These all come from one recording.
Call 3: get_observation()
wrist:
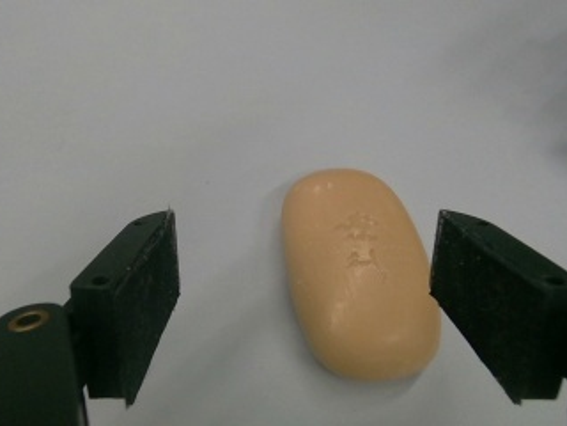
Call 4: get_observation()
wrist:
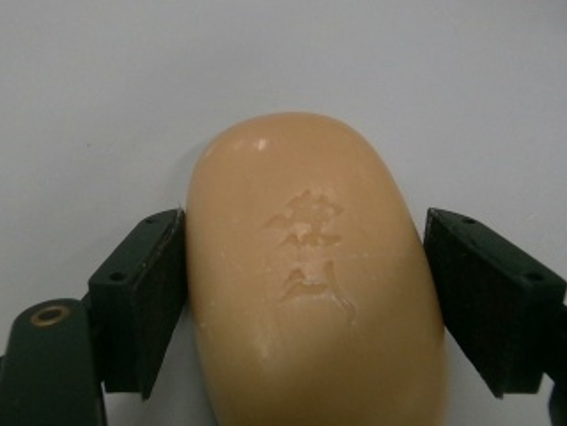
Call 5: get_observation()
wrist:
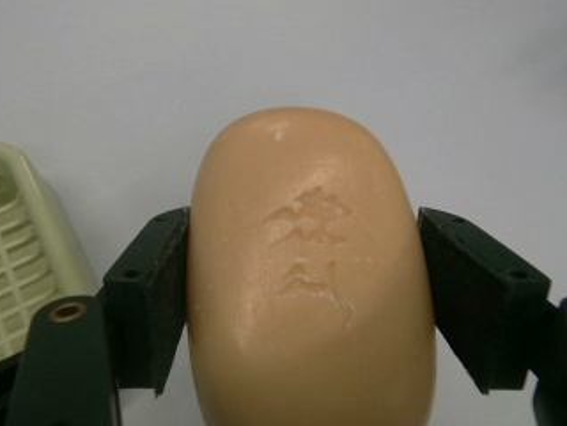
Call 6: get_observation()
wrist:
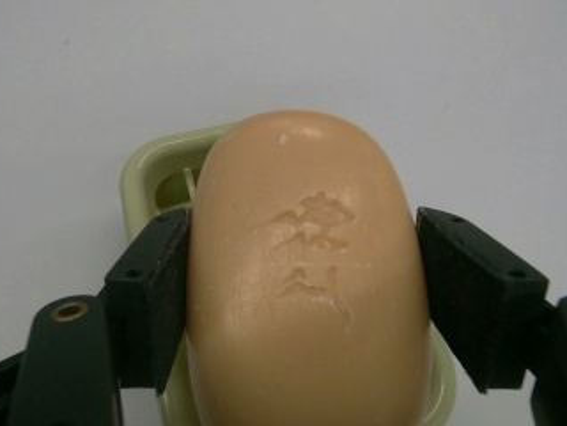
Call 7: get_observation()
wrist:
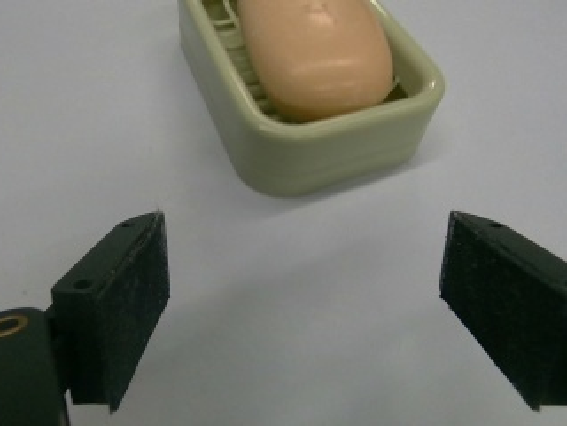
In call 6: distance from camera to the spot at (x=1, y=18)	21.3 cm
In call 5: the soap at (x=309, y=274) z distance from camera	7.7 cm
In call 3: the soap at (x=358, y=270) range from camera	14.6 cm
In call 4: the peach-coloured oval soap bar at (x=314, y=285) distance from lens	7.5 cm
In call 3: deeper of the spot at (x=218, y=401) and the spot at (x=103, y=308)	the spot at (x=218, y=401)
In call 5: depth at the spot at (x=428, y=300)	8.5 cm
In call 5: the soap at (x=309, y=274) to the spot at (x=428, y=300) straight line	2.8 cm
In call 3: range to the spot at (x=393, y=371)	13.6 cm
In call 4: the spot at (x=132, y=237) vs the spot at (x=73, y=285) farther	the spot at (x=73, y=285)
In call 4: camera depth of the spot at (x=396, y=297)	7.7 cm
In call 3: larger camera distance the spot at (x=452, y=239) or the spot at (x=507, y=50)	the spot at (x=507, y=50)
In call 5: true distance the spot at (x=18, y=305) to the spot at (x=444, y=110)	25.1 cm
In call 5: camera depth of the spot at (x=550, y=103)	26.3 cm
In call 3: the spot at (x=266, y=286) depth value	16.5 cm
